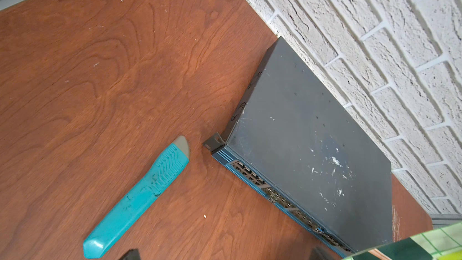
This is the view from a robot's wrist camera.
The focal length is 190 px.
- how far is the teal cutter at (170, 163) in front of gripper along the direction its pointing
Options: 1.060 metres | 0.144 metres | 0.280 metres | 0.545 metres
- 0.144 metres
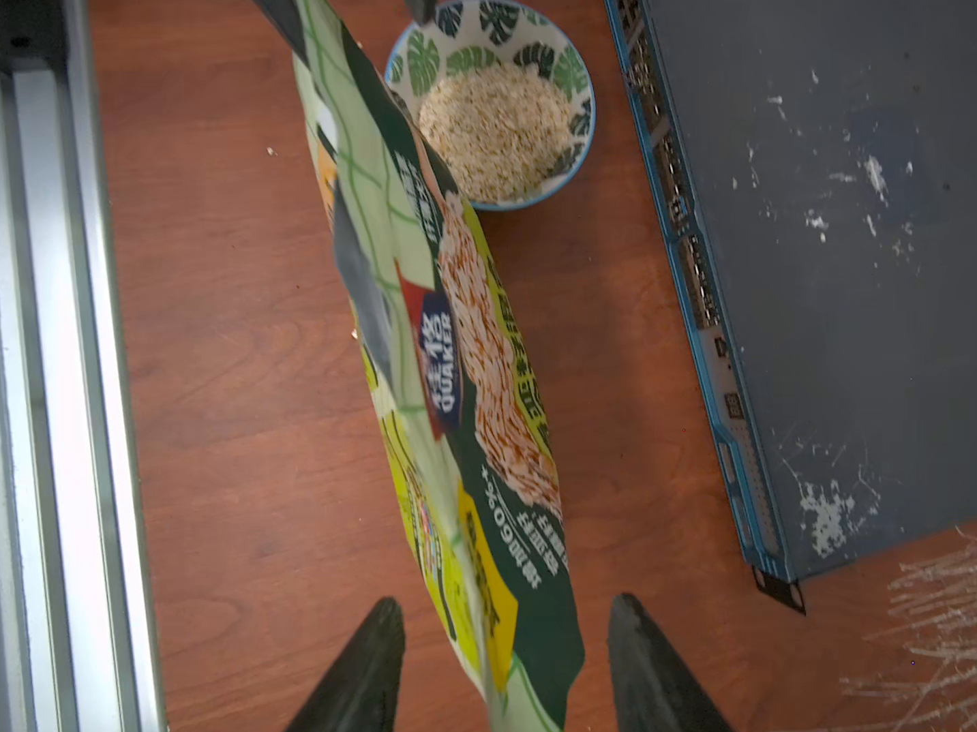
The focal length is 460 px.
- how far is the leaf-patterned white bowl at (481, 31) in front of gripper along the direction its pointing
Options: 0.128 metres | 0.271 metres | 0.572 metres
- 0.271 metres
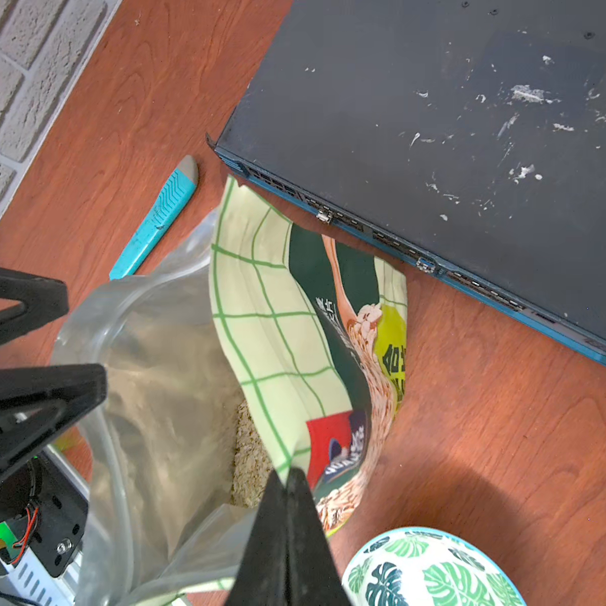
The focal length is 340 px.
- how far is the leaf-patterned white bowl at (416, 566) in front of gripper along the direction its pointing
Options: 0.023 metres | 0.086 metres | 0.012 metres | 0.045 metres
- 0.086 metres
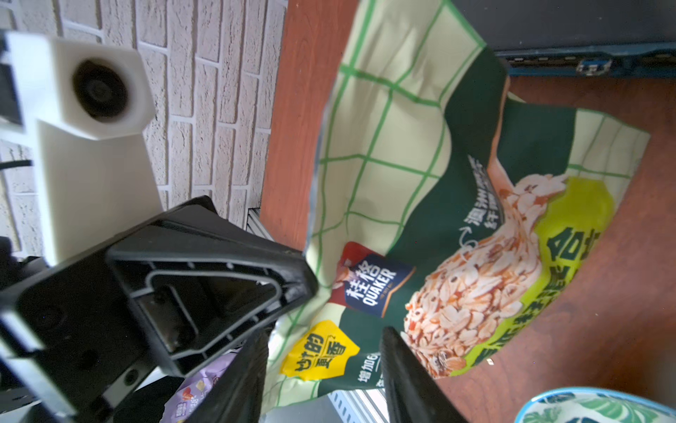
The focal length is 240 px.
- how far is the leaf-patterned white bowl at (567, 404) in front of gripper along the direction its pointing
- 0.025 metres
